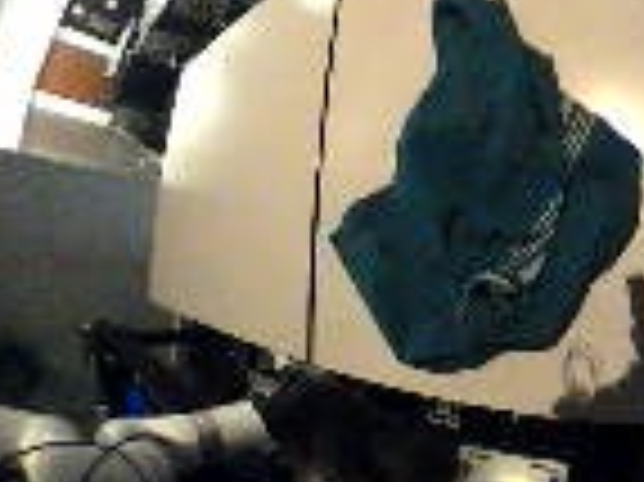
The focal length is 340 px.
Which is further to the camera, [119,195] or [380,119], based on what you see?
[119,195]

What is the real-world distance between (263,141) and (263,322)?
1.135ft

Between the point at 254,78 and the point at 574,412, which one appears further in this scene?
the point at 254,78

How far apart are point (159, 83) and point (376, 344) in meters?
2.669

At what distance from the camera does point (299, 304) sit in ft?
1.775

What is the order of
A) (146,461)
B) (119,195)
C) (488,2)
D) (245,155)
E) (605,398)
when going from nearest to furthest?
(605,398) < (488,2) < (146,461) < (245,155) < (119,195)

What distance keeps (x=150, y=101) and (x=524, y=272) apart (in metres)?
2.778

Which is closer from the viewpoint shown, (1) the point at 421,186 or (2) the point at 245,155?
(1) the point at 421,186

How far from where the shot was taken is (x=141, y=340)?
1.276 meters

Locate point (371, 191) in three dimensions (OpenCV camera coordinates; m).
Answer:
(0.065, -0.066, 0.453)

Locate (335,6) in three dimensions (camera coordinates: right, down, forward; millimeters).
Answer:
(5, -450, 577)

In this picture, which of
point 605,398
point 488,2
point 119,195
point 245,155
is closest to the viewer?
point 605,398

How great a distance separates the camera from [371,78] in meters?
0.478

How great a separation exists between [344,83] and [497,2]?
0.275 metres

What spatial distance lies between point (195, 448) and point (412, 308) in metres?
0.428

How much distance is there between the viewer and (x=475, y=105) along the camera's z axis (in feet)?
1.033

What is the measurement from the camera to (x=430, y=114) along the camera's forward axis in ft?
1.146

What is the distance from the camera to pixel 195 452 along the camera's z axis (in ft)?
1.650

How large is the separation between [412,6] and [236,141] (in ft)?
1.593

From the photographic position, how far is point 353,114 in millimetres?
498

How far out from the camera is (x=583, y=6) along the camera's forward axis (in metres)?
0.251

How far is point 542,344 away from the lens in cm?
25.6

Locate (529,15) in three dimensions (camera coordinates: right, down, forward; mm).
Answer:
(234, -271, 301)
